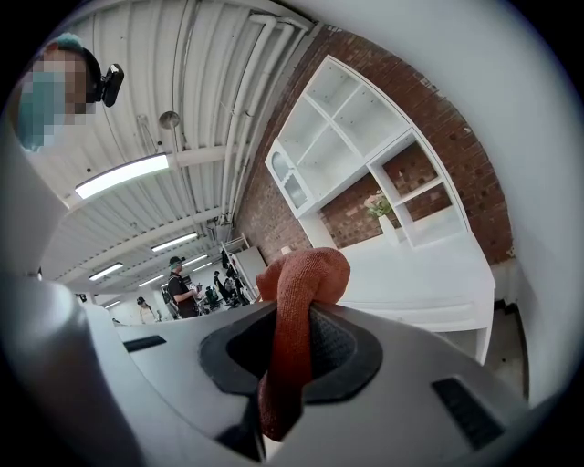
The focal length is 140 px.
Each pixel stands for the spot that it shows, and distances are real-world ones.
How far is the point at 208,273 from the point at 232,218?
1.999 metres

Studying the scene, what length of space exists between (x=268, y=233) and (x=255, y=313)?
8.055 feet

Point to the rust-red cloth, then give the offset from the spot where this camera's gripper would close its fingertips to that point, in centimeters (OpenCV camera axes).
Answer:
[298, 301], offset (1.1, -0.3, -1.2)

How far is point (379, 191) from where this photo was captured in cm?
75.6

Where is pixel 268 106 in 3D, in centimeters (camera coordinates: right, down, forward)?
(-28.4, -144.7, 123.5)

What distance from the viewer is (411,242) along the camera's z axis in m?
0.574

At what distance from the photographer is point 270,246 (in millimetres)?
2641

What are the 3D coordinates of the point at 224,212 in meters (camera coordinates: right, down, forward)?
(-1.670, -0.474, 3.086)

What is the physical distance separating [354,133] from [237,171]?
1.838 m

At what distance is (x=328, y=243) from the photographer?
1266 millimetres

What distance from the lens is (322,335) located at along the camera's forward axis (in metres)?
0.077

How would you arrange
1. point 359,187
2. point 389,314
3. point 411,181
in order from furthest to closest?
point 359,187
point 411,181
point 389,314

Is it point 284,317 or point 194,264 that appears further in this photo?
point 194,264

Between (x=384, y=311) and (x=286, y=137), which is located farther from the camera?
(x=286, y=137)

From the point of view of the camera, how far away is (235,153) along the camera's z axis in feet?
5.864

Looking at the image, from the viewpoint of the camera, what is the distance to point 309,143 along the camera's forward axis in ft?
3.503

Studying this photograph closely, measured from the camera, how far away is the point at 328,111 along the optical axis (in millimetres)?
668

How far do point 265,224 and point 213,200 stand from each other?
1.676 metres
